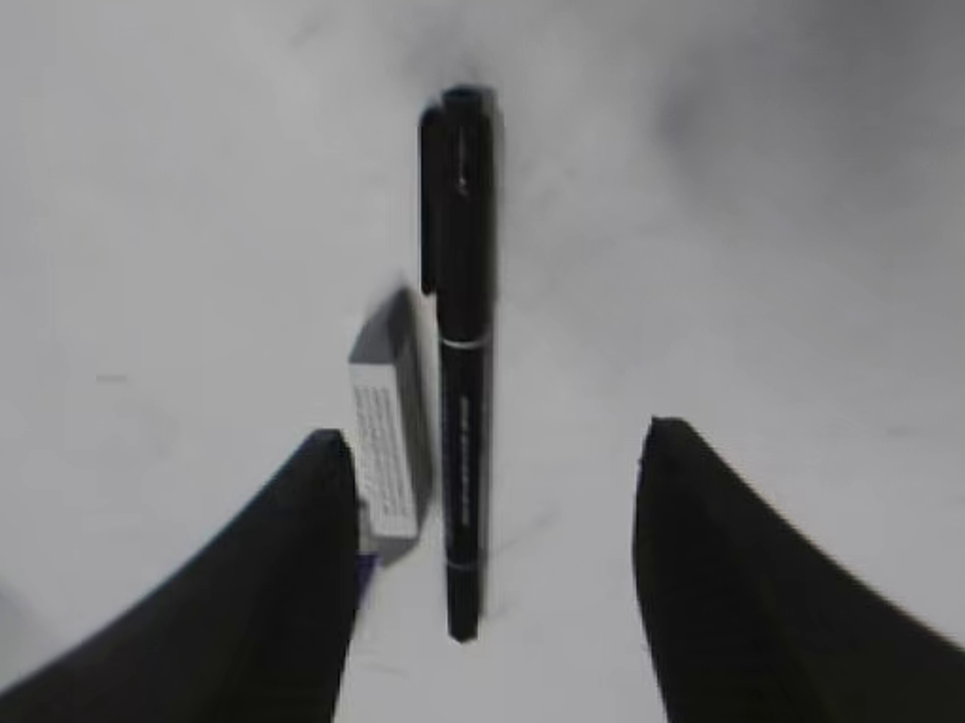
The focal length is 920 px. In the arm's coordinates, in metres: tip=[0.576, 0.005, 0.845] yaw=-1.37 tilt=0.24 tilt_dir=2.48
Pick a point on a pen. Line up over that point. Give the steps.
Pen: at (456, 129)
Going straight down, the gripper lands at: (558, 236)
Error right in the image ≈ -0.019 m
Error up in the image ≈ 0.023 m
Image right, in the arm's axes = (cos(yaw), sin(yaw)) = (cos(-1.37), sin(-1.37)) = (0.199, -0.980)
Image up, in the arm's axes = (-sin(yaw), cos(yaw)) = (0.980, 0.199)
Move = error right × image right + error up × image up = -0.019 × (0.199, -0.980) + 0.023 × (0.980, 0.199) = (0.019, 0.023) m
Target = tip + move = (0.576, 0.005) + (0.019, 0.023) = (0.595, 0.028) m
Distance to move = √(0.019² + 0.023²) = 0.030 m
Already lined up (within 0.02 m)? 0.030 ≥ 0.02, so no
